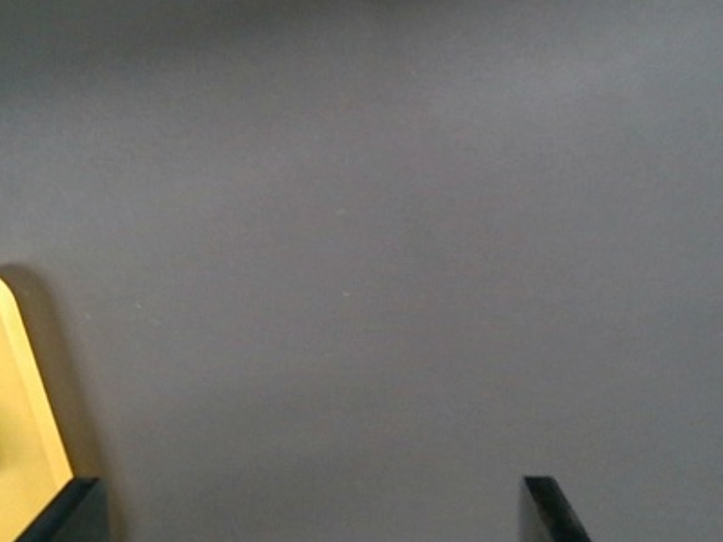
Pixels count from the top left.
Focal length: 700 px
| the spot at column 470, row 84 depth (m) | 0.518 |
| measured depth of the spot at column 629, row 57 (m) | 0.512 |
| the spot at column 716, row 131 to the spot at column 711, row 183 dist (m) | 0.039 |
